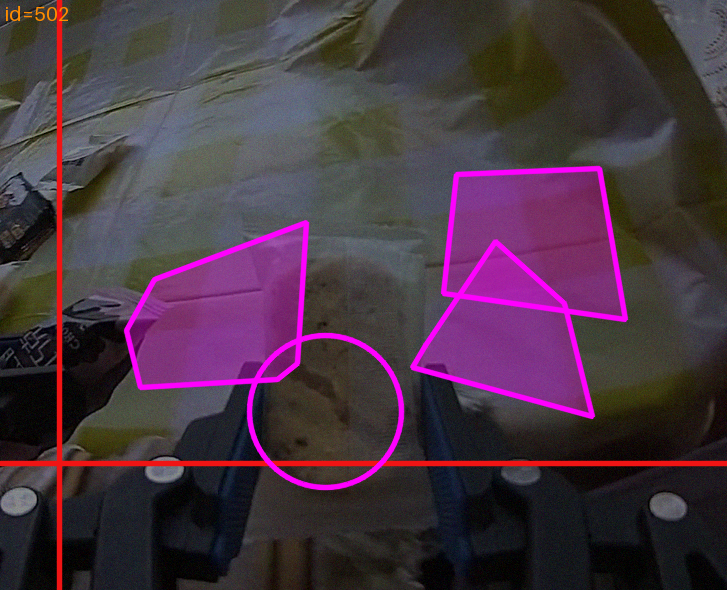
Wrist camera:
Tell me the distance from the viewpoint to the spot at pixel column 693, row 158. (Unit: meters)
Approx. 0.205 metres

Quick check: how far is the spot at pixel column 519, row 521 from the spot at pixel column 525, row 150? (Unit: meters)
Approx. 0.234 metres

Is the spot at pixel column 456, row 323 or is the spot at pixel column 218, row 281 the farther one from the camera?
The spot at pixel column 218, row 281

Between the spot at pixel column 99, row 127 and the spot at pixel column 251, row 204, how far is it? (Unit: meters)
Approx. 0.240 metres

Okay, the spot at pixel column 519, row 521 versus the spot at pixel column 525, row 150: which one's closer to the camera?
The spot at pixel column 519, row 521

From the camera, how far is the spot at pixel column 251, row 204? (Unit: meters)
Approx. 0.293 metres

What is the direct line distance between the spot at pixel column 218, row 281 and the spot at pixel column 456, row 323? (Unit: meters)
Approx. 0.127 metres

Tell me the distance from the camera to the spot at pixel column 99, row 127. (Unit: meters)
Approx. 0.411 metres

